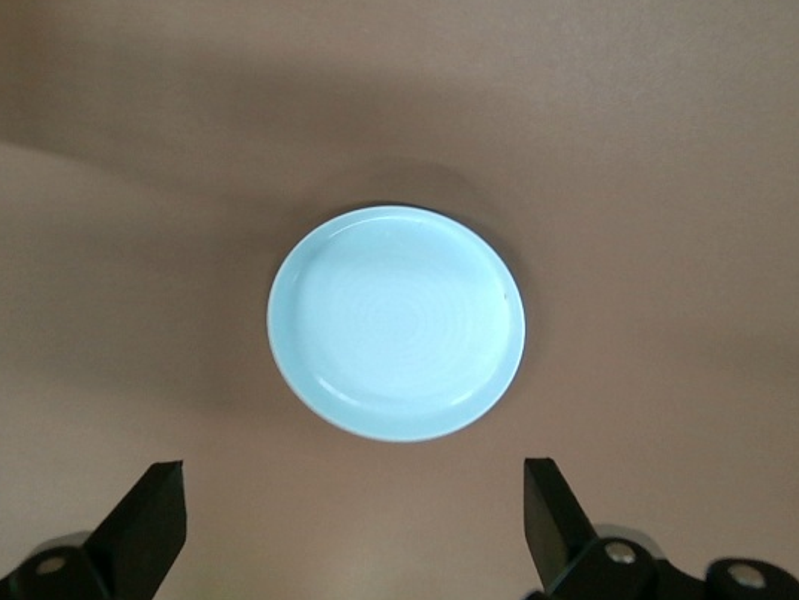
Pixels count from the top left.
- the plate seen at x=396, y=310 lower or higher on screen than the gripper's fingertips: higher
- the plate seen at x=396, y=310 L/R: right
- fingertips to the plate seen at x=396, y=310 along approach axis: 262 mm
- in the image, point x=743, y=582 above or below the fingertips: below
